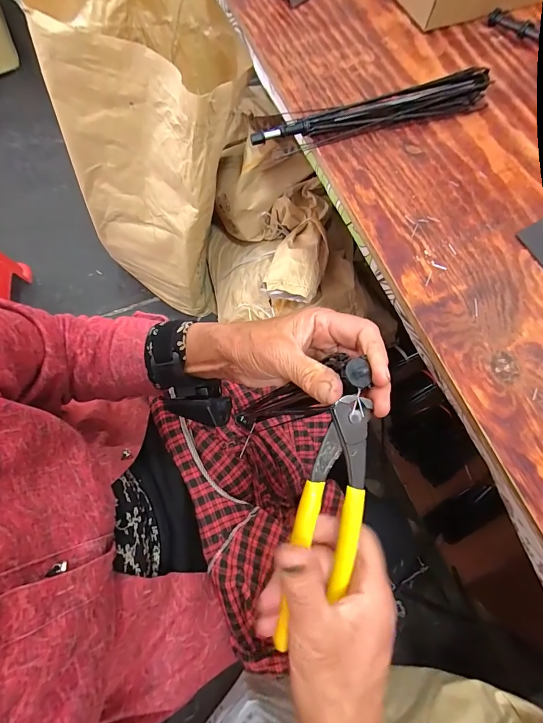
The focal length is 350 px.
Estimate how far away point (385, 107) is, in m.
0.44
